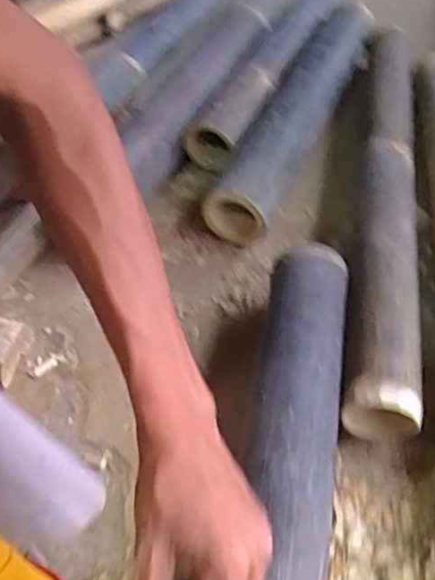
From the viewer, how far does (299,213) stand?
28.63 inches

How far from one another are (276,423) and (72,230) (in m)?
0.214

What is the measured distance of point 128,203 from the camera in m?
0.352

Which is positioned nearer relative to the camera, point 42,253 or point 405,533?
point 405,533

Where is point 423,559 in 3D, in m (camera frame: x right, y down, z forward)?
(0.159, 0.208, 0.445)

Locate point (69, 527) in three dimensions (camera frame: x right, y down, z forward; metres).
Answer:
(-0.067, 0.107, 0.269)

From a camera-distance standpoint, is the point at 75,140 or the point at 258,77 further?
the point at 258,77

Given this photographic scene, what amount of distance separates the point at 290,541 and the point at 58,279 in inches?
15.92

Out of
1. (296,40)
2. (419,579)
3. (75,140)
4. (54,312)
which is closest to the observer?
(75,140)

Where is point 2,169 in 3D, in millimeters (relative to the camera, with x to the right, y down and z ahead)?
(-280, -157, 797)

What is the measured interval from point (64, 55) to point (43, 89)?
26 mm

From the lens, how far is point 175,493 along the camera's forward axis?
0.312m

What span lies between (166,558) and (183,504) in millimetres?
28

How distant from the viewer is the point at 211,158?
79.1 centimetres

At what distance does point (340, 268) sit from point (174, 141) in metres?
0.354

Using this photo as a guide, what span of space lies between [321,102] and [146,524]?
0.616 meters

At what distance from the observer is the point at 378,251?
58.1 cm

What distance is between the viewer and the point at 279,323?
1.707 feet

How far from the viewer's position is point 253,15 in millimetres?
975

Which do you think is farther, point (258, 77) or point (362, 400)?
point (258, 77)

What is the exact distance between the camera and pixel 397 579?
0.433 meters

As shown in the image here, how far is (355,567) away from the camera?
447mm

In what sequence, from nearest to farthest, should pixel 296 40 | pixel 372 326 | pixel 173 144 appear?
pixel 372 326
pixel 173 144
pixel 296 40
